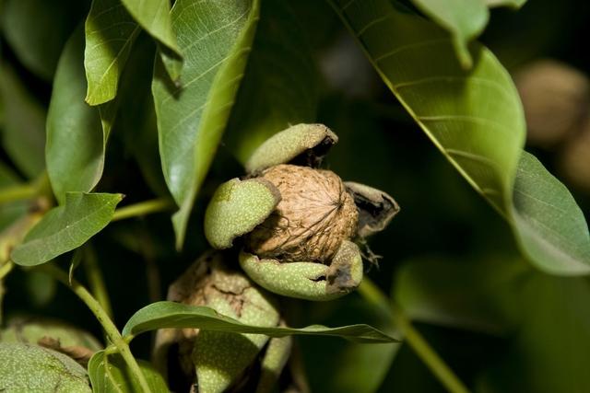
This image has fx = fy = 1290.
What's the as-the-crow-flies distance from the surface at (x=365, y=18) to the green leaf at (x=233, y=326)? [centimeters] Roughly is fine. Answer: 11 cm.
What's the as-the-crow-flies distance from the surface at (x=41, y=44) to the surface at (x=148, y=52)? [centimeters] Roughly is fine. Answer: 9 cm.
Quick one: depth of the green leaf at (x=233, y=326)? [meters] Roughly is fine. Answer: 0.41 m.
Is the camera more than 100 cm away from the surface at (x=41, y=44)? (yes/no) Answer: No.
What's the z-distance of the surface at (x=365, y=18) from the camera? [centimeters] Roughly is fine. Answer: 43 cm.
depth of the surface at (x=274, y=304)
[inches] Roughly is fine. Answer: 17 in.
